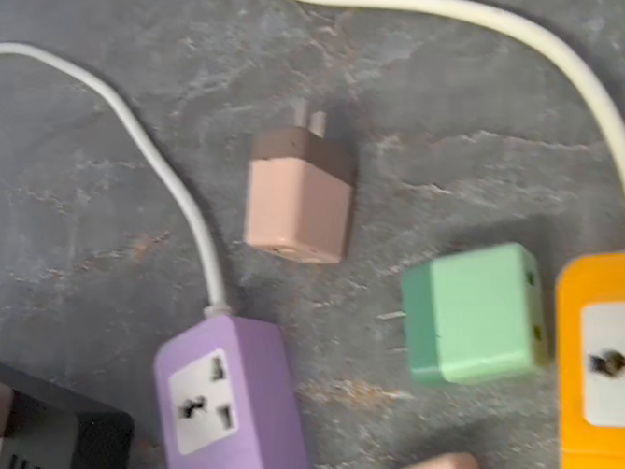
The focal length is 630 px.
The real-world distance between point (x=248, y=125) and point (x=335, y=122) is approximately 5.5 cm.
In this image, the depth of point (x=335, y=122) is roughly 29.9 cm.
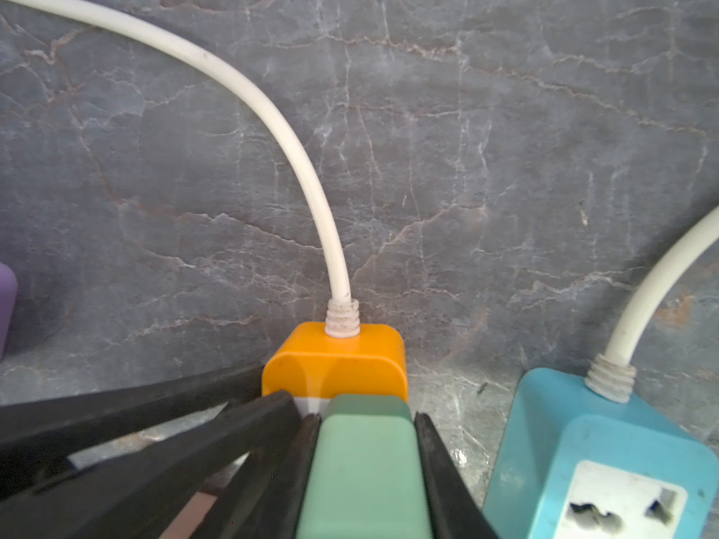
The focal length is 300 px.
The real-world distance between point (x=110, y=44) and point (x=700, y=182) is approximately 24.0 cm.
In this image, the depth of point (x=37, y=259) is roughly 14.2 cm.
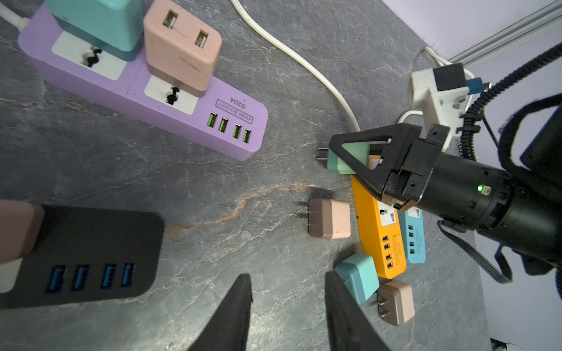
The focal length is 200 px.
The real-world distance between point (x=377, y=63) and point (x=487, y=287) is approximately 57.3 cm.
In this image, the depth of point (x=50, y=258) is roughly 10.7 cm.
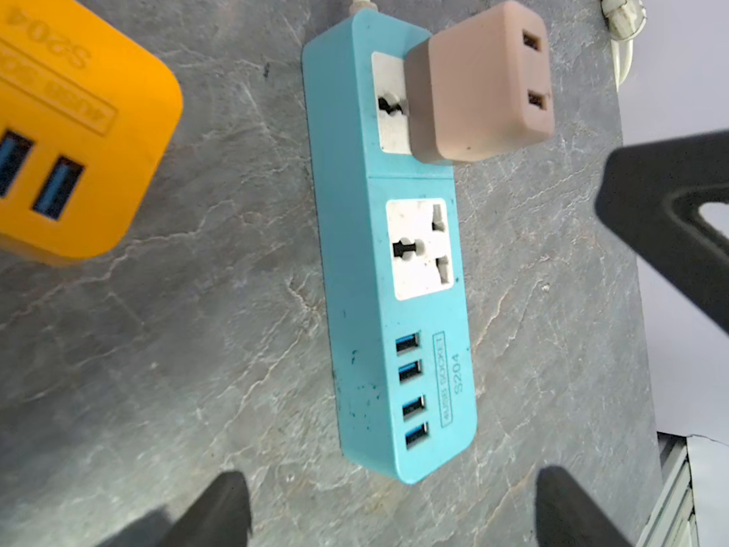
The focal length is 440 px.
The real-world distance between point (x=639, y=494) and point (x=164, y=277) is approximately 43.8 cm.
In this image, the depth of point (x=369, y=270) is roughly 15.4 cm.
